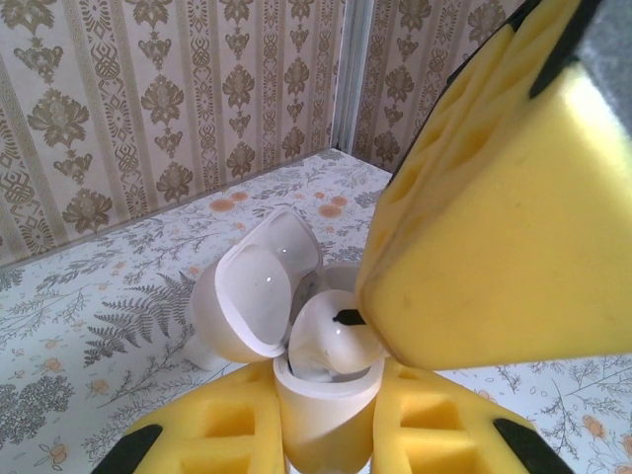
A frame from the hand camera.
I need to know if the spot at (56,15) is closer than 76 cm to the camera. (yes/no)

yes

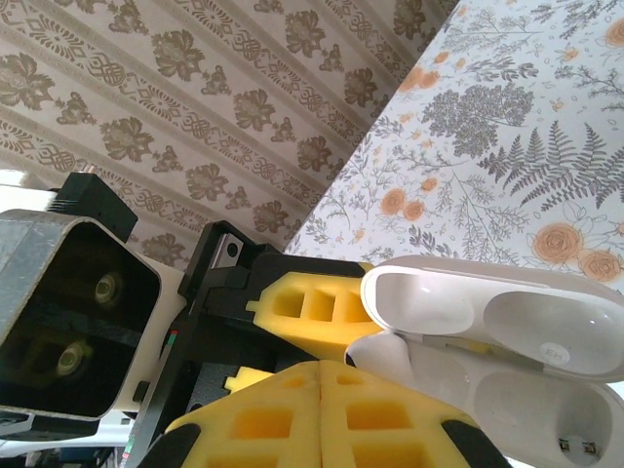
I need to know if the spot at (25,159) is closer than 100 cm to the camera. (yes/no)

yes

